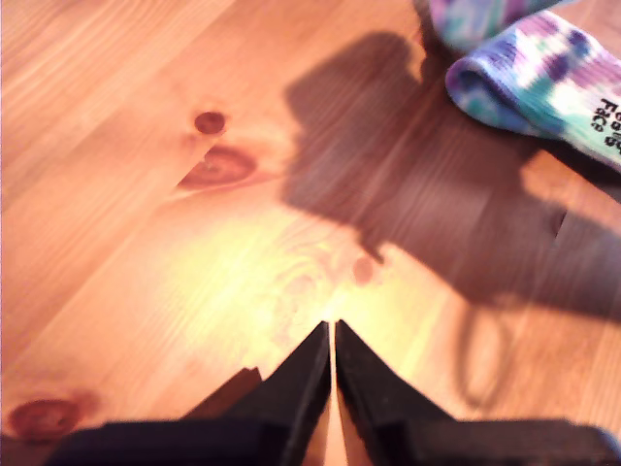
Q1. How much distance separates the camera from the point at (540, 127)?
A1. About 10.8 in

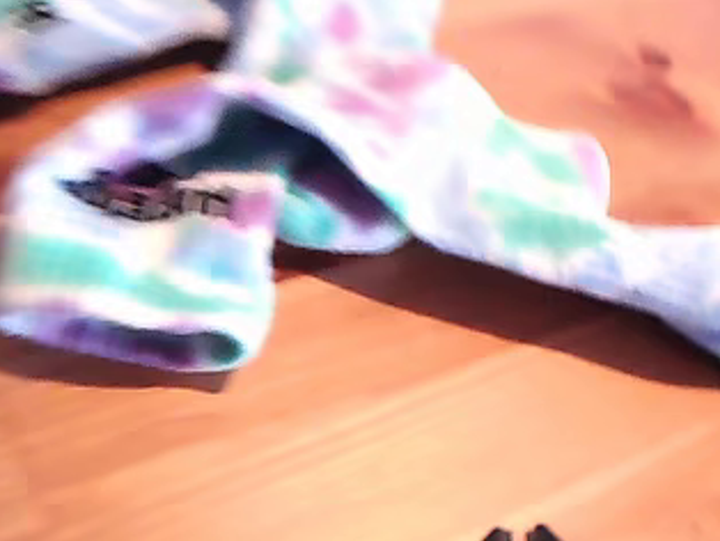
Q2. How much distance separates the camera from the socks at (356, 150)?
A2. About 12.1 in

